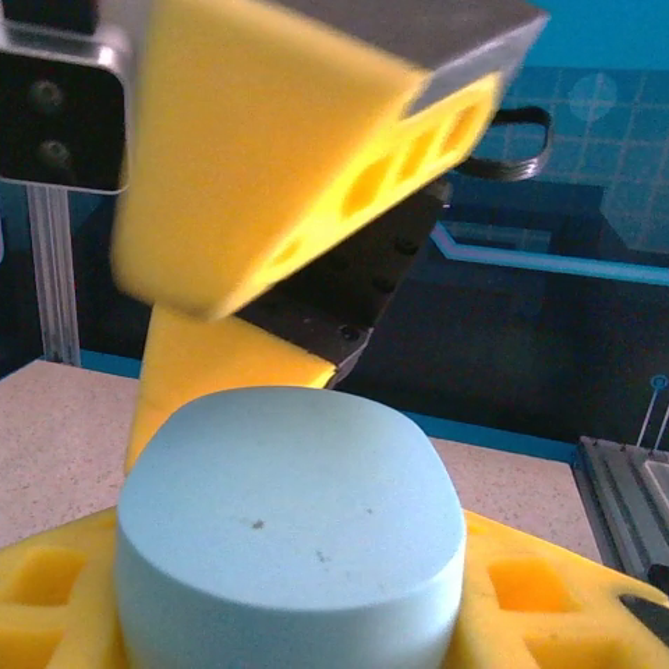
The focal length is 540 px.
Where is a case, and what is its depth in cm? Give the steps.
Pixel: (287, 535)
Edge pixels: (119, 527), (464, 527)
Size in the image = 464 - 119 = 345 px
True size ≈ 3.4 cm
Depth = focal length * true size / size in the image = 540 * 3.4 / 345 = 5.3 cm
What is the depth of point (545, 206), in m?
0.582
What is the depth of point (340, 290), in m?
0.160
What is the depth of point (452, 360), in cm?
66.6
